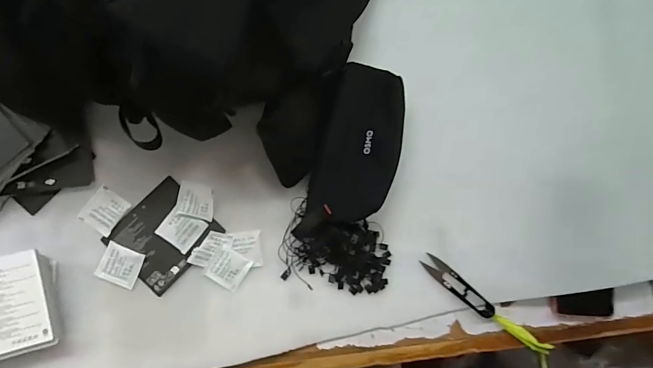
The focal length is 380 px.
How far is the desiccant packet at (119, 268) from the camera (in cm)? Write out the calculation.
Endpoints: (101, 257), (139, 274)
Actual size ≈ 4.4 cm
Apparent size = √((139 − 101)² + (274 − 257)²) = 42 px
Depth = focal length × actual size ÷ apparent size = 380 × 4.4 ÷ 42 = 39.8 cm
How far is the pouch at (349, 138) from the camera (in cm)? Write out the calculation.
Endpoints: (355, 63), (305, 235)
Actual size ≈ 20.2 cm
Apparent size = √((355 − 305)² + (235 − 63)²) = 179 px
Depth = focal length × actual size ÷ apparent size = 380 × 20.2 ÷ 179 = 42.9 cm
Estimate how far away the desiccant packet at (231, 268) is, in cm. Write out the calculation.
Endpoints: (211, 257), (244, 278)
Actual size ≈ 4.3 cm
Apparent size = √((244 − 211)² + (278 − 257)²) = 39 px
Depth = focal length × actual size ÷ apparent size = 380 × 4.3 ÷ 39 = 41.9 cm
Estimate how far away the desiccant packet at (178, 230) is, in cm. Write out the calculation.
Endpoints: (206, 222), (181, 253)
Actual size ≈ 4.4 cm
Apparent size = √((206 − 181)² + (253 − 222)²) = 40 px
Depth = focal length × actual size ÷ apparent size = 380 × 4.4 ÷ 40 = 41.8 cm
